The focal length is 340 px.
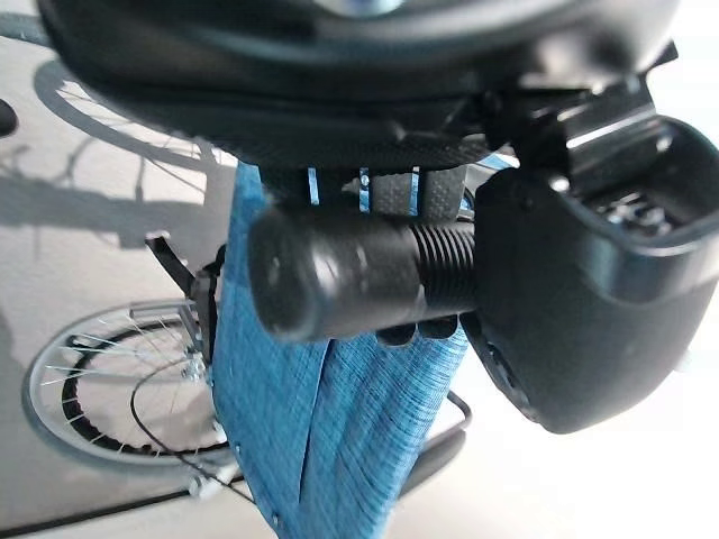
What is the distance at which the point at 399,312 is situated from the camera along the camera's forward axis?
0.093 metres

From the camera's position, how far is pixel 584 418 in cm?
7.6

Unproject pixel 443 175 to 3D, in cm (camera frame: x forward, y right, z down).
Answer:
(9.8, 1.9, -3.1)

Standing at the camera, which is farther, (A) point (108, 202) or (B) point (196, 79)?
(A) point (108, 202)

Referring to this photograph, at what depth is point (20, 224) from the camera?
0.607m

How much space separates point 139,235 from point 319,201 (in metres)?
0.766

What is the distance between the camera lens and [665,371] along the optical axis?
6.7 centimetres

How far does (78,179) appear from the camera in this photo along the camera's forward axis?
0.633 meters

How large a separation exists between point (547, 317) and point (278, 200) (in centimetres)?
8.1

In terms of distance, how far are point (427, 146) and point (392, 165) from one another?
0.016 meters

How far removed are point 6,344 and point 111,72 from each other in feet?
2.942

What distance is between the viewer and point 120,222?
0.686 metres

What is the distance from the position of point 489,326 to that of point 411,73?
61 mm

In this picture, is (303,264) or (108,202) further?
(108,202)

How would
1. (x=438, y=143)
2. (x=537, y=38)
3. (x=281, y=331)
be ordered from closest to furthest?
(x=537, y=38) < (x=438, y=143) < (x=281, y=331)

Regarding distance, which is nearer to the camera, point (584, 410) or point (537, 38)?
point (537, 38)

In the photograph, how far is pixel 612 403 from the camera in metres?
0.071

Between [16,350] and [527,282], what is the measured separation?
93.3 centimetres

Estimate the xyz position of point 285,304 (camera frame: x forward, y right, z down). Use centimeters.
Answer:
(8.6, -2.3, 0.6)

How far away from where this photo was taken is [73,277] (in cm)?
67.0

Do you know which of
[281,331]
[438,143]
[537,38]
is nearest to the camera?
[537,38]

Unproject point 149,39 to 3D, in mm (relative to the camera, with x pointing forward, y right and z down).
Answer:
(44, -29, -31)

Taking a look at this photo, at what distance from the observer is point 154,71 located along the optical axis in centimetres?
4.8
